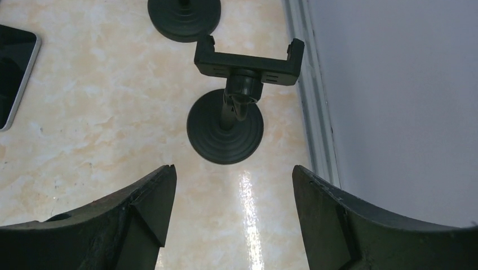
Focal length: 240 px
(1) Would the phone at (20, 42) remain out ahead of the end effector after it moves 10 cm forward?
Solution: Yes.
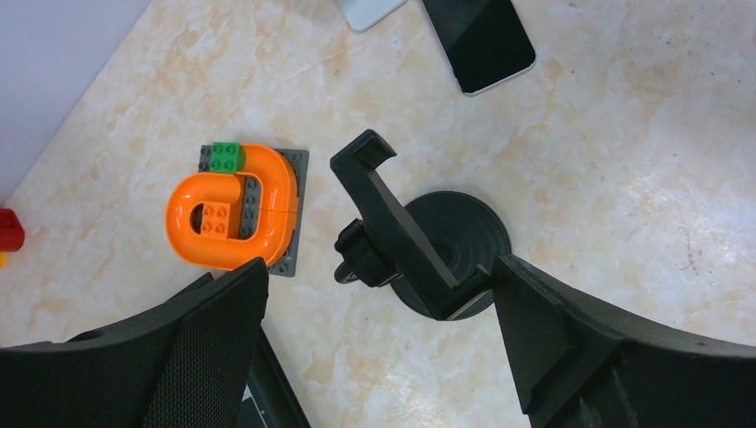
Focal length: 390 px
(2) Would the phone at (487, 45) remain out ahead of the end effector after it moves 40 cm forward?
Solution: No.
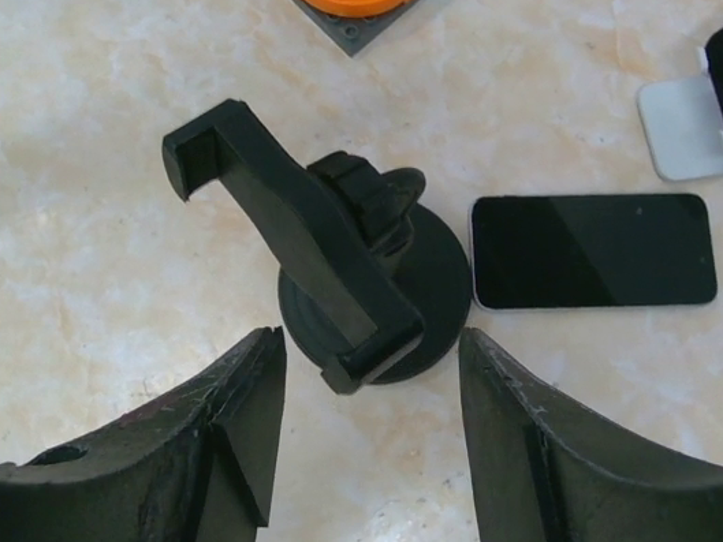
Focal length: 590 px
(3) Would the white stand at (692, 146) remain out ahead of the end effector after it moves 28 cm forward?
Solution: No.
